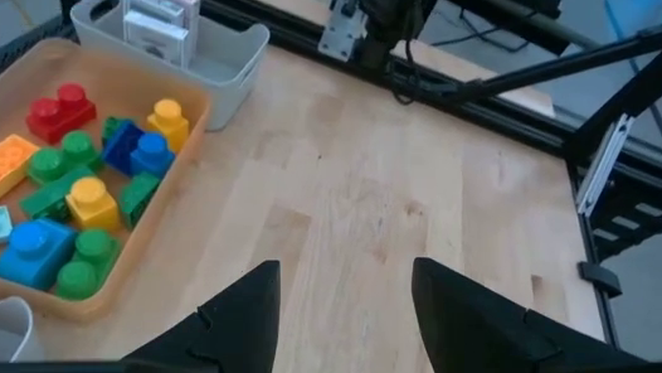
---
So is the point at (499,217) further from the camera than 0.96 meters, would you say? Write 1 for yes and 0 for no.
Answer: 0
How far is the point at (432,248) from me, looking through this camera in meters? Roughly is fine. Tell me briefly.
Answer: 0.49 meters, roughly.
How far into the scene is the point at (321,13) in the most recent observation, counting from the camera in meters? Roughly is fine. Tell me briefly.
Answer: 0.72 meters, roughly.
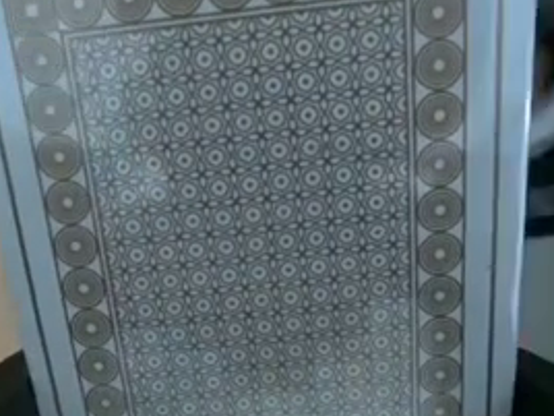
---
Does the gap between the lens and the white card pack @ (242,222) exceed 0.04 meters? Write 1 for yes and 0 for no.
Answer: 1
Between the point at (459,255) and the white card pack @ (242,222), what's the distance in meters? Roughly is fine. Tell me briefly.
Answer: About 0.03 meters apart.
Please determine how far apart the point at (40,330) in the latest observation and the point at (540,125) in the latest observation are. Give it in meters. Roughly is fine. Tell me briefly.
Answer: I'd say 0.59 meters.
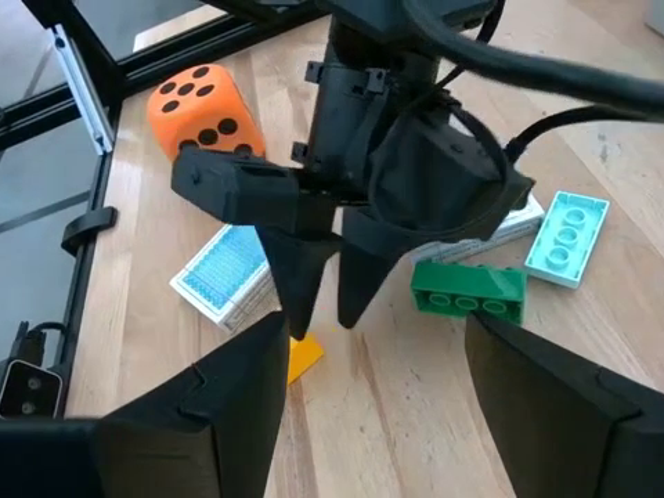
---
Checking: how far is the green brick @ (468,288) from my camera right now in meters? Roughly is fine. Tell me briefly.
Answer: I'd say 0.26 meters.
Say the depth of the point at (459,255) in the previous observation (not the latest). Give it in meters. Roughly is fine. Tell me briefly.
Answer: 0.09 meters.
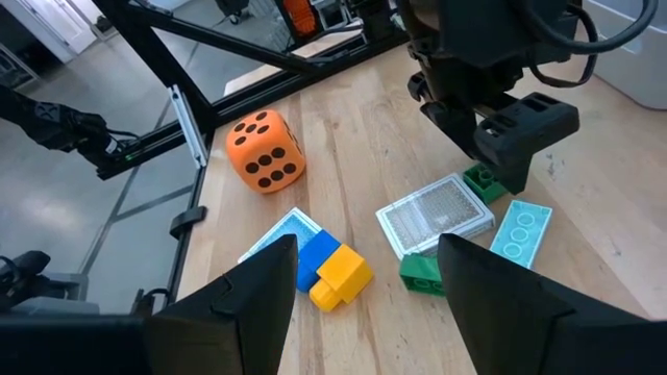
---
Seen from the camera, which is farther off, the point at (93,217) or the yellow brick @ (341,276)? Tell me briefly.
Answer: It would be the point at (93,217).
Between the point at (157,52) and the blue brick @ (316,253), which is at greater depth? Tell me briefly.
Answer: The point at (157,52), I'd say.
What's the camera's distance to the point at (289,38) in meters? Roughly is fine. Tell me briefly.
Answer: It's roughly 2.59 meters from the lens.
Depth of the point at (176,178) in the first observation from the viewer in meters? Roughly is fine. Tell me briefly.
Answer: About 0.41 meters.
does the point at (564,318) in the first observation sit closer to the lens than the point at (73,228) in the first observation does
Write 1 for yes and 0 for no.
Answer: 0
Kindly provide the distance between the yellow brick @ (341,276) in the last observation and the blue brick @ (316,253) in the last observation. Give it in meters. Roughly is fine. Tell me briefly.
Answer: approx 0.04 meters
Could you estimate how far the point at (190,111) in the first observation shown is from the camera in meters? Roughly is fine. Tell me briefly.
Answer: It's 0.44 meters away.
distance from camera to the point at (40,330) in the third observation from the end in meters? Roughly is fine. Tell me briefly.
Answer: I'd estimate 0.09 meters.
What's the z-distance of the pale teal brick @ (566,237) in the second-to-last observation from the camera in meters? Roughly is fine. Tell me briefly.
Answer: Approximately 0.28 meters.
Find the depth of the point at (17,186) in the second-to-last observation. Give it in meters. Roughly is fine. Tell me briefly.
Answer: About 2.22 meters.
